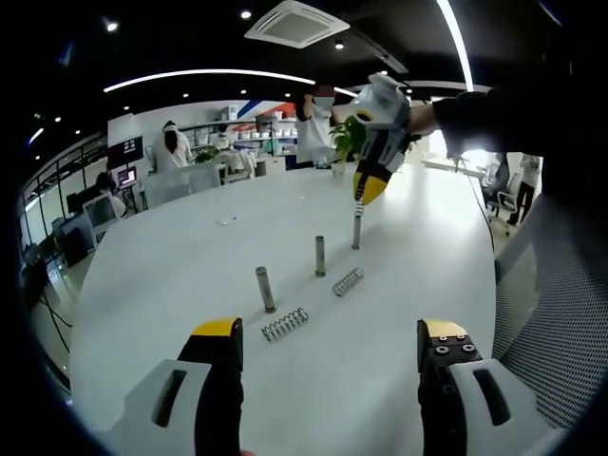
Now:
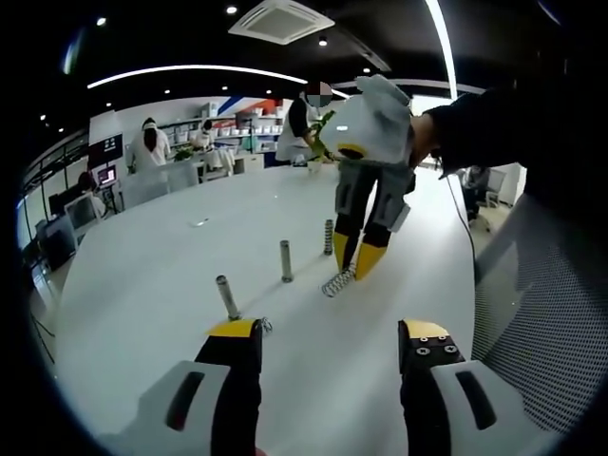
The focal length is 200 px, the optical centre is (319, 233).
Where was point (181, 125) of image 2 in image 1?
[202, 128]
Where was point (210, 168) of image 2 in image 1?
[232, 170]
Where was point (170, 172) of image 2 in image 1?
[192, 173]
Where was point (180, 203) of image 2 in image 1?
[205, 203]
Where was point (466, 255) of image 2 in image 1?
[487, 252]
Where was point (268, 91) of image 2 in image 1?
[287, 95]
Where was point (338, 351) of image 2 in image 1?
[365, 343]
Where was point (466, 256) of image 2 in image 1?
[487, 254]
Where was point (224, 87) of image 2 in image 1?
[243, 91]
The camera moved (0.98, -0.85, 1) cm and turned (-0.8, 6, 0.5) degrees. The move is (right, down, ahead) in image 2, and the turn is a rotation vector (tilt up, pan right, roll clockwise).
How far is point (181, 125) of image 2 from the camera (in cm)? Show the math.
Same point in image 1: (202, 128)
Lens distortion: too large to triangulate
Estimated depth ≈ 271.6 cm
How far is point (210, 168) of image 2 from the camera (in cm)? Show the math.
Same point in image 1: (232, 170)
Lens distortion: too large to triangulate
Estimated depth ≈ 209.3 cm
